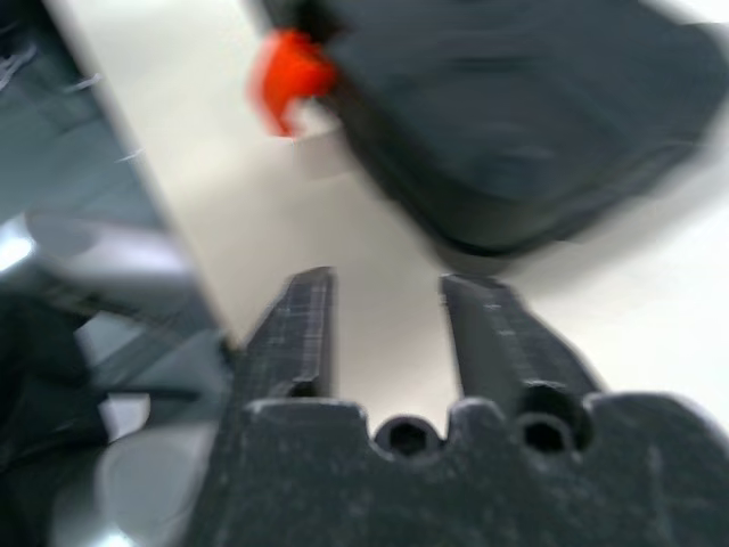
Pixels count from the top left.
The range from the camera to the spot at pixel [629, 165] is 177 mm.
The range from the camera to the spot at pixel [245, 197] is 223 mm.
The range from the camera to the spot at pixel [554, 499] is 50 mm.
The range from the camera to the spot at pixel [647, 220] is 201 mm.
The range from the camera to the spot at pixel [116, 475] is 305 mm.
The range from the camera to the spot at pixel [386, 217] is 215 mm.
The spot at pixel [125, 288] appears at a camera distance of 424 mm.
